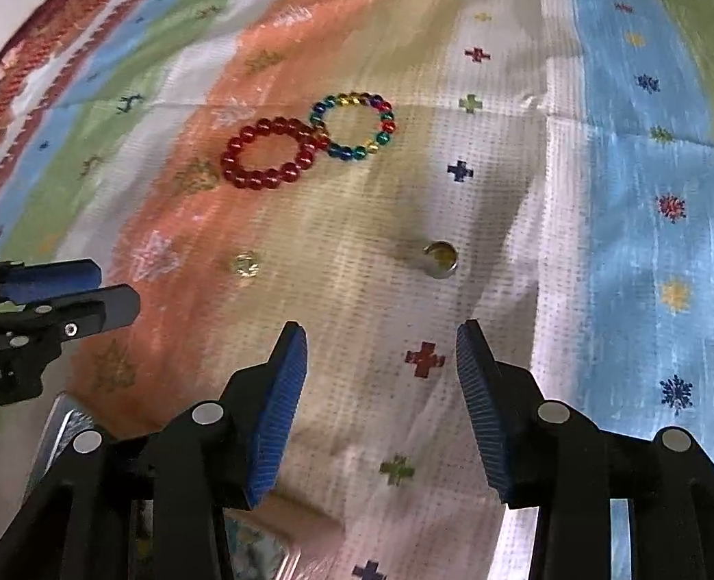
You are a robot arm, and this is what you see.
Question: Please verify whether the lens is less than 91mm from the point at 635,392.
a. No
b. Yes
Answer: a.

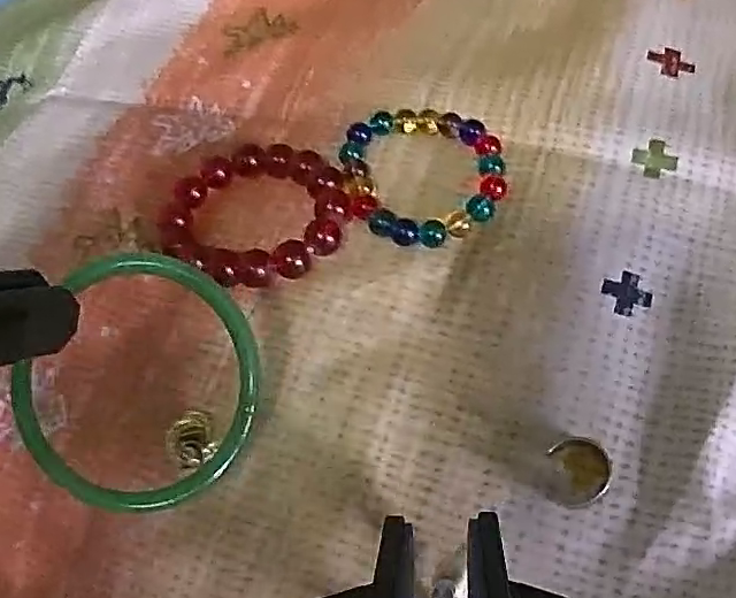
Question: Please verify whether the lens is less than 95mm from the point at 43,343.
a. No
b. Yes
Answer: a.

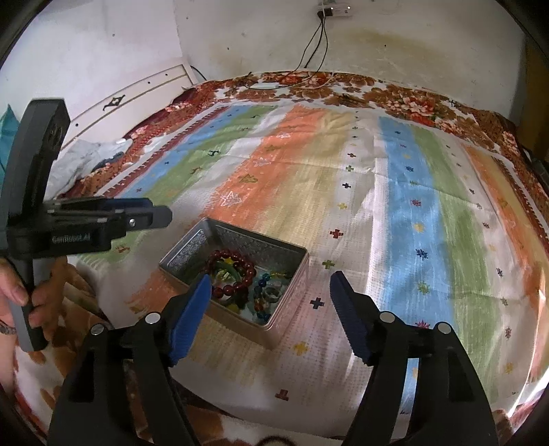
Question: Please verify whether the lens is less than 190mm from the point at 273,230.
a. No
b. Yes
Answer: a.

